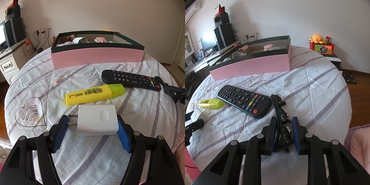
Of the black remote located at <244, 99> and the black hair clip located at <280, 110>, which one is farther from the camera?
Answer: black remote
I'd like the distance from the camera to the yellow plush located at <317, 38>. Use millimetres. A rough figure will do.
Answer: 869
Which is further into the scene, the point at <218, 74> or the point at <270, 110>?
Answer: point at <218, 74>
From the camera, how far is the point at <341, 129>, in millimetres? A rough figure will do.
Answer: 89
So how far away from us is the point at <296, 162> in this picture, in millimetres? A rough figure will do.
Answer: 74
